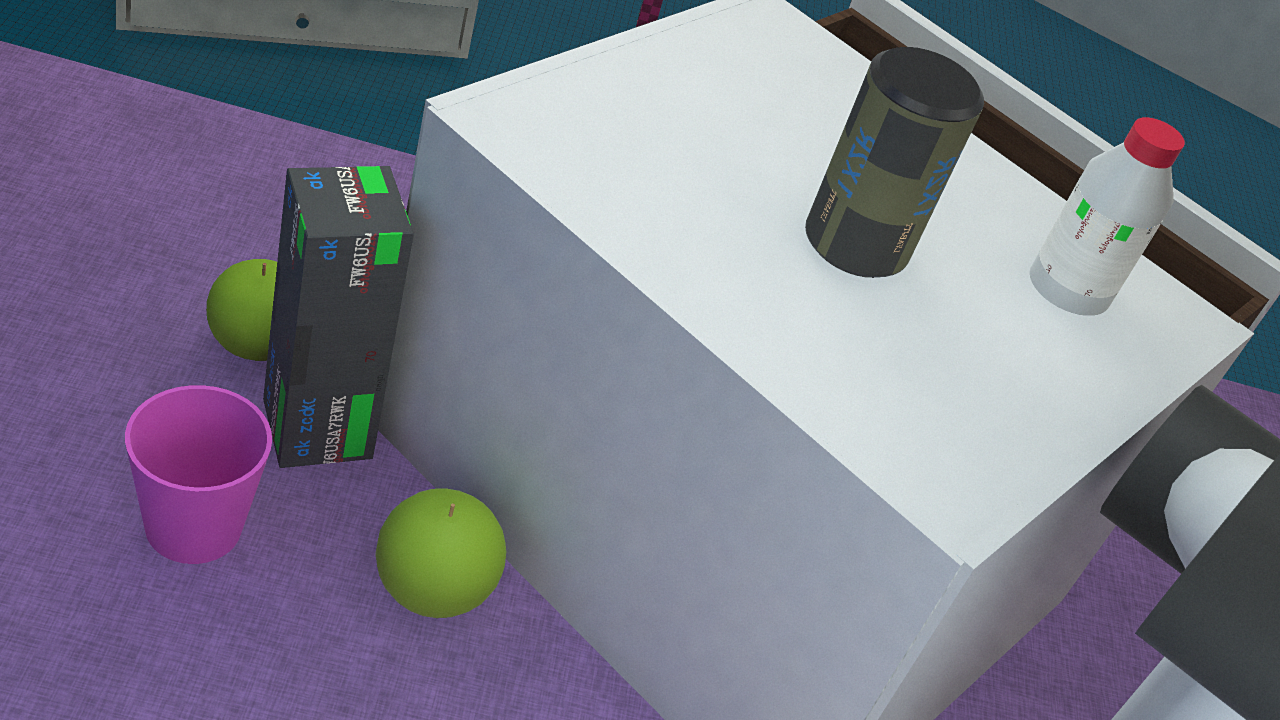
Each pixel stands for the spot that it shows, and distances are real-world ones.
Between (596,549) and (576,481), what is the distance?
0.156ft

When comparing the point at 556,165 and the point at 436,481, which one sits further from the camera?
the point at 436,481

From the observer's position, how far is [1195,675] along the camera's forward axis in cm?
55.1

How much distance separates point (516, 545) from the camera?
1022 millimetres

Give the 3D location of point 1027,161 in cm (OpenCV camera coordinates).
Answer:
(28.8, -14.7, 112.6)

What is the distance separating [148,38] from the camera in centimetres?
288.0

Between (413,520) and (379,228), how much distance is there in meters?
0.18

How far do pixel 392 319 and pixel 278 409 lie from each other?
0.12 meters

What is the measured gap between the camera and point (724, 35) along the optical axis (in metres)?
1.05

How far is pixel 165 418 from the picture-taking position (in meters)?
0.96

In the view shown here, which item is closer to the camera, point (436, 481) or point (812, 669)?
point (812, 669)

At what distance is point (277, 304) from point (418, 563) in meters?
0.20

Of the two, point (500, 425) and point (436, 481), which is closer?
point (500, 425)

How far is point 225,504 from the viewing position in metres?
0.93

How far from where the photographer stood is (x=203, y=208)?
1.21 meters

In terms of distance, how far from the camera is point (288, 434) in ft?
3.36

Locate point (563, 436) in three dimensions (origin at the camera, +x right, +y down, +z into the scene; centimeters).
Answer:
(-4.7, 4.7, 93.7)

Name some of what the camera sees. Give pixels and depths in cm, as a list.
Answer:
- box (334, 312): 95.5 cm
- can (893, 161): 83.0 cm
